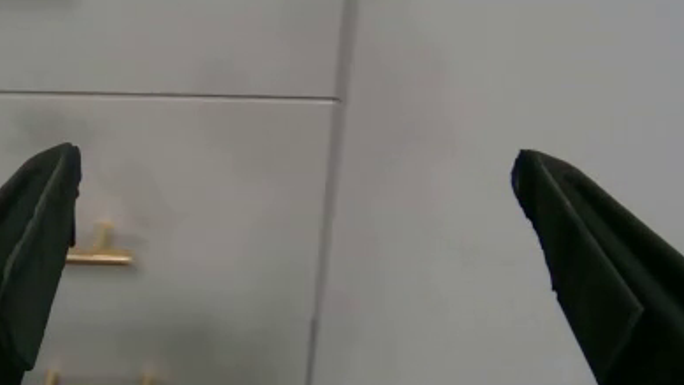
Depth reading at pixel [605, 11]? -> 300mm.
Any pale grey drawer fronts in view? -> Yes.
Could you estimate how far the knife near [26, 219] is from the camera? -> I'd need a view that shows the knife, and this one doesn't.
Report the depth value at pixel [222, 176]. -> 364mm.
